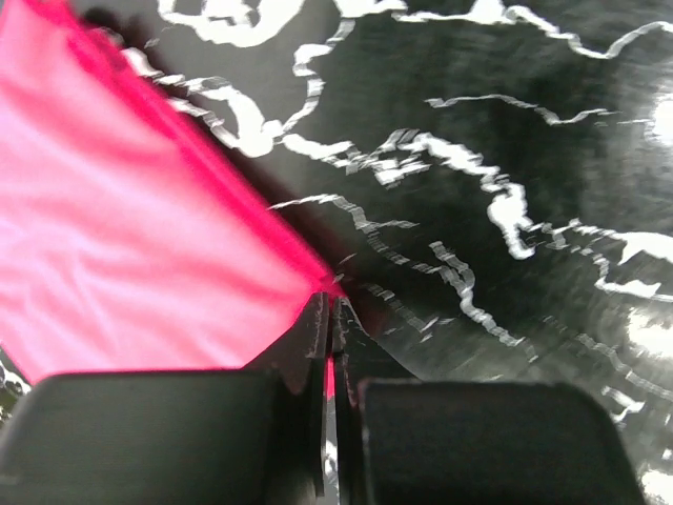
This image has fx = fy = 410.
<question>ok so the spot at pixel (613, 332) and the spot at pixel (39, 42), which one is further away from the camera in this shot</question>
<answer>The spot at pixel (39, 42)</answer>
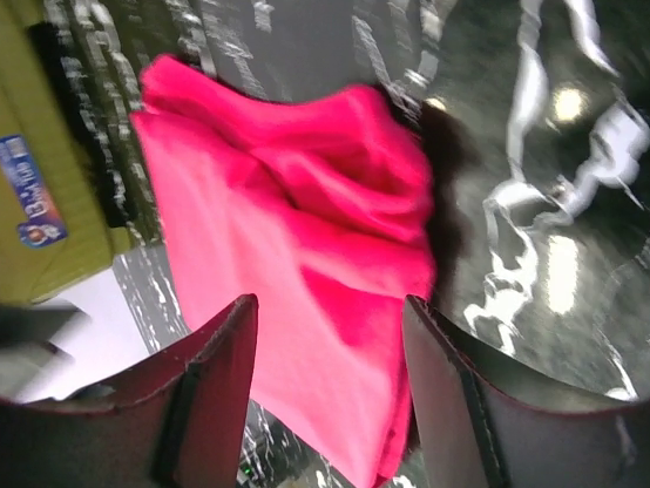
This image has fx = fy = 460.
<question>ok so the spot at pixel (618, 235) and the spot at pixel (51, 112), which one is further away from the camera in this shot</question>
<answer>The spot at pixel (51, 112)</answer>
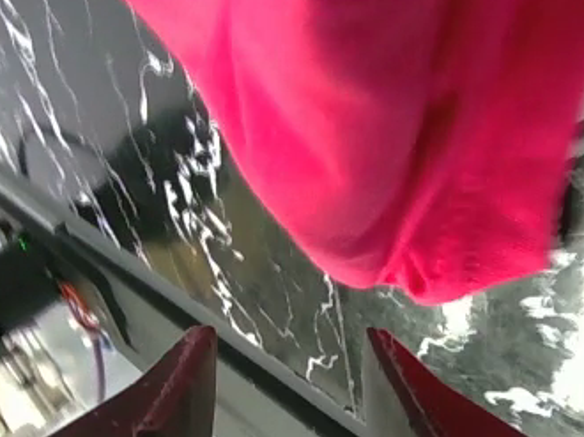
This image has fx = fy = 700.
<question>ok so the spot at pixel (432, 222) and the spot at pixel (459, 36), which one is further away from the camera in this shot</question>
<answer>The spot at pixel (432, 222)</answer>
